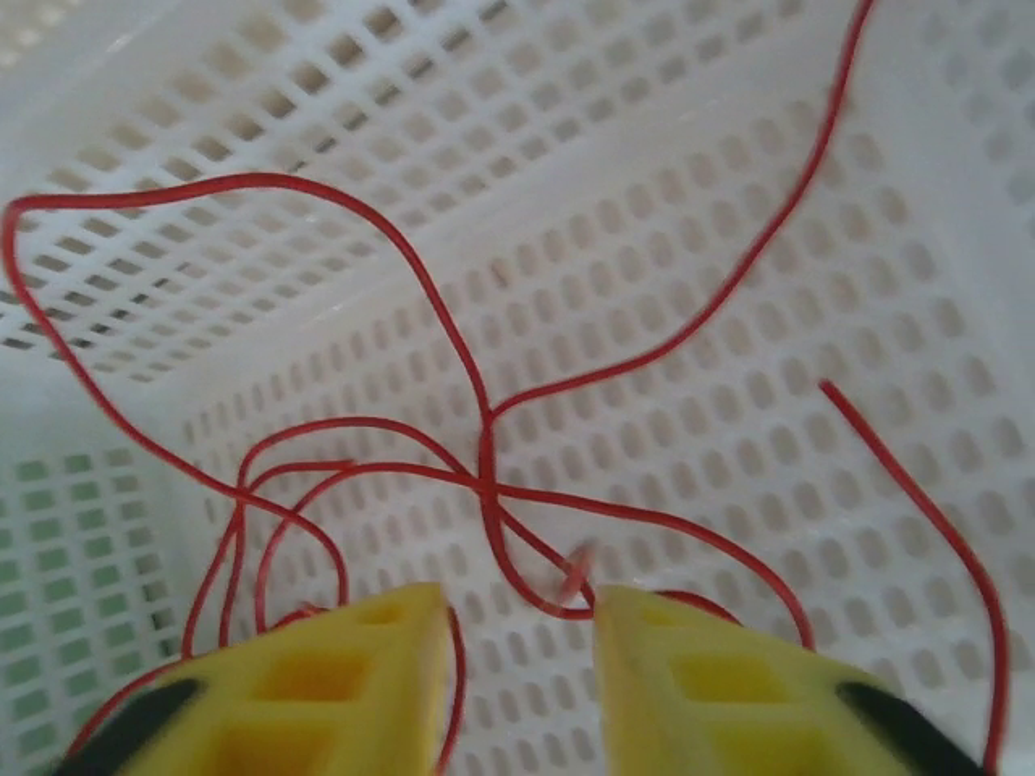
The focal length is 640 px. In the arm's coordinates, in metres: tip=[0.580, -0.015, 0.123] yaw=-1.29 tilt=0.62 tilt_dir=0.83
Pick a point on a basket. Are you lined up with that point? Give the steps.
Basket: at (579, 160)
Going straight down, the gripper lands at: (637, 522)
Offset right in the image: about -0.015 m
Offset up in the image: about 0.104 m
Image right, in the arm's axes = (cos(yaw), sin(yaw)) = (cos(-1.29), sin(-1.29)) = (0.277, -0.961)
Image up, in the arm's axes = (-sin(yaw), cos(yaw)) = (0.961, 0.277)
Move = offset right * image right + offset up * image up = -0.015 * (0.277, -0.961) + 0.104 * (0.961, 0.277) = (0.096, 0.043) m
New position = tip + move = (0.580, -0.015) + (0.096, 0.043) = (0.676, 0.028) m
Distance to move = sqrt(0.096^2 + 0.043^2) = 0.105 m
Lined up (within 0.02 m)? 0.105 >= 0.02, so no
